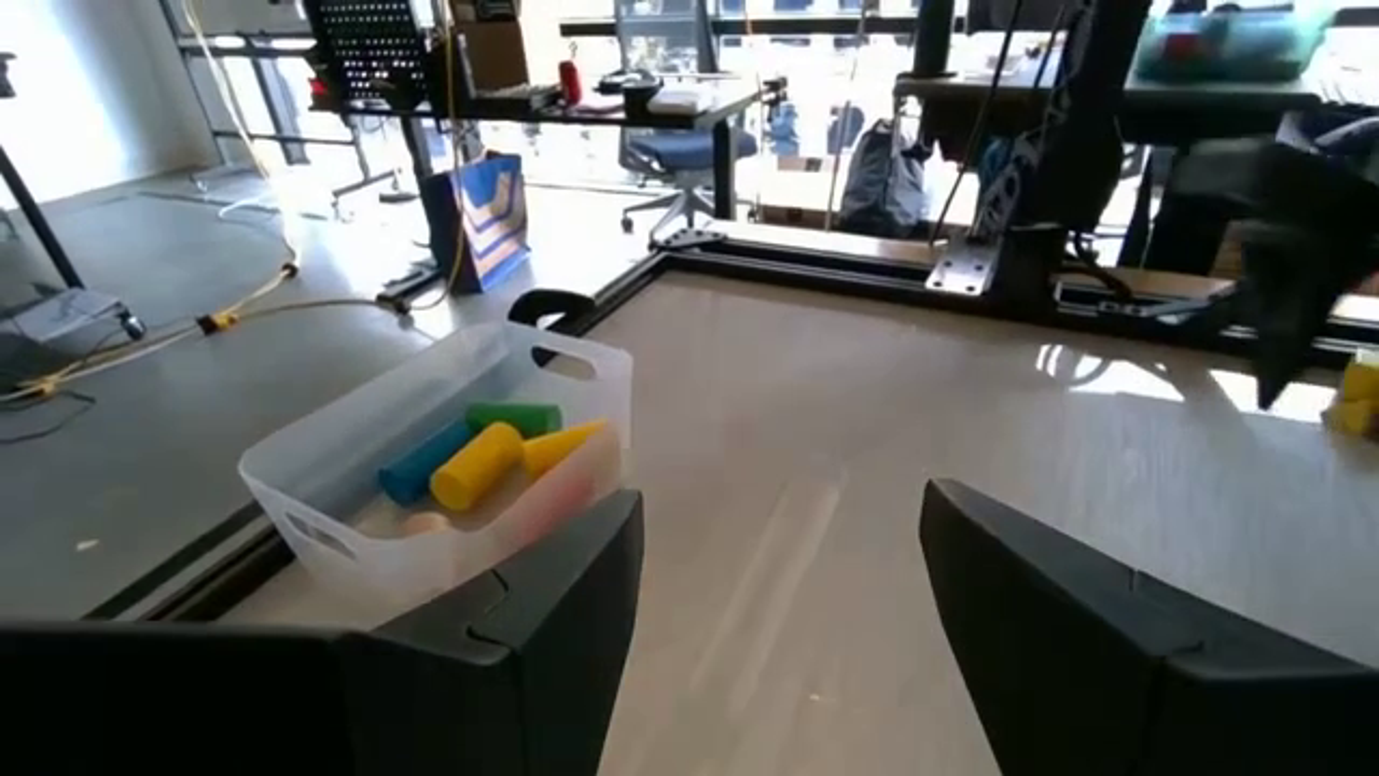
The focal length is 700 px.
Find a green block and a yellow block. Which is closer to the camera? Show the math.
Green block: at (533, 419), depth ≈ 46.7 cm
Yellow block: at (470, 473), depth ≈ 41.8 cm
Comparison: 41.8 < 46.7
Answer: yellow block
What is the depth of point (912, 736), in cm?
30.6
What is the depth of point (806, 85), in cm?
326.4
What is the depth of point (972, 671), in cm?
8.8
